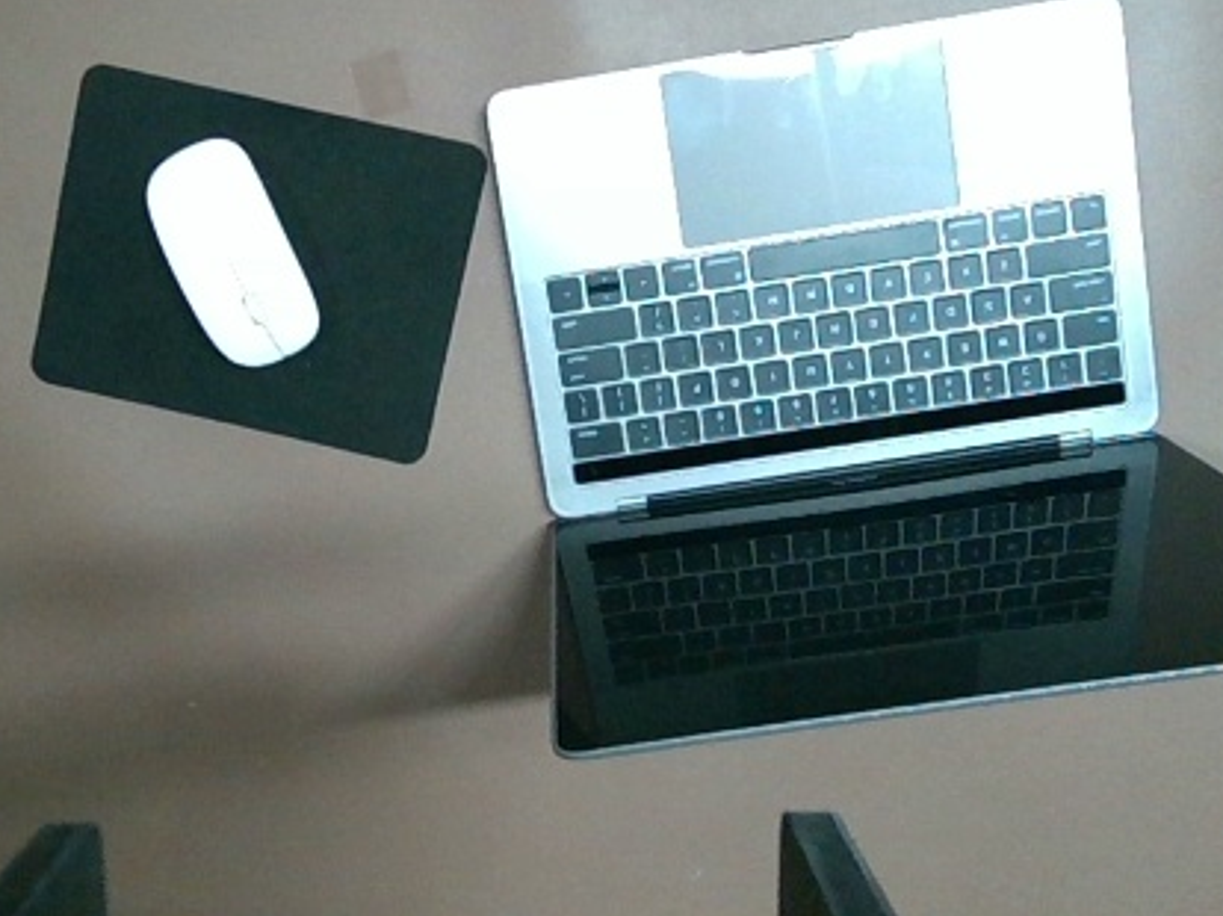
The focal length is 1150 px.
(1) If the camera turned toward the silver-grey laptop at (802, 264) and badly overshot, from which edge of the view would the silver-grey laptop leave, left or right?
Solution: left
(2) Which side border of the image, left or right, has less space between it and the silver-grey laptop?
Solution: right
